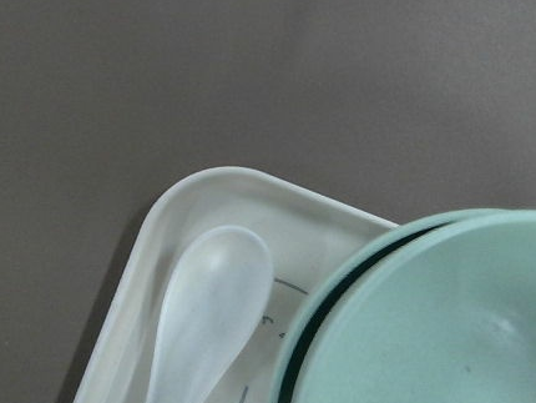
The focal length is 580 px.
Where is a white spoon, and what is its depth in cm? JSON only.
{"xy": [222, 276], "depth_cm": 20.9}
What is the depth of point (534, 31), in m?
0.245
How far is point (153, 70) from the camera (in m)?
0.228
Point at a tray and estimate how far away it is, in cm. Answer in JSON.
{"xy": [312, 232], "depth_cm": 22.7}
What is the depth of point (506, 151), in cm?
24.1
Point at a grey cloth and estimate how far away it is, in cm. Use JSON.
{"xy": [403, 34], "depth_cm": 23.9}
